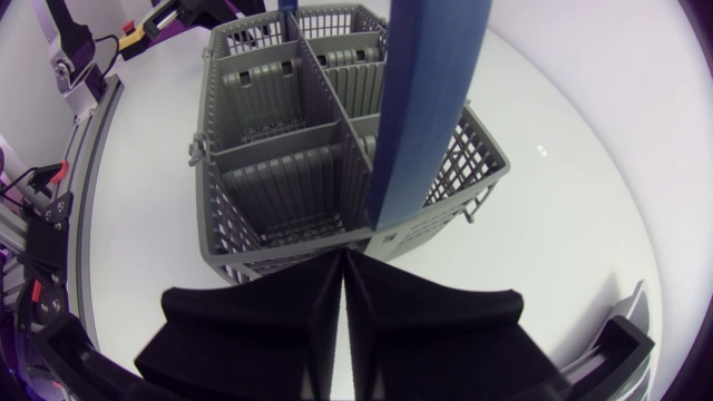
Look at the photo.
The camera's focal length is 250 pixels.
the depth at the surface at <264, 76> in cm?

19.7 cm from the camera.

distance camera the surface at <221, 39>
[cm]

Its depth is about 18.6 cm.

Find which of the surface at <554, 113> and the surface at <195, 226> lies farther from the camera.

The surface at <554, 113> lies farther out.

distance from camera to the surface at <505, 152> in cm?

Somewhere near 27.6 cm.

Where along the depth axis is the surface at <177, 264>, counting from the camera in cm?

The surface at <177, 264> sits about 18.8 cm away.

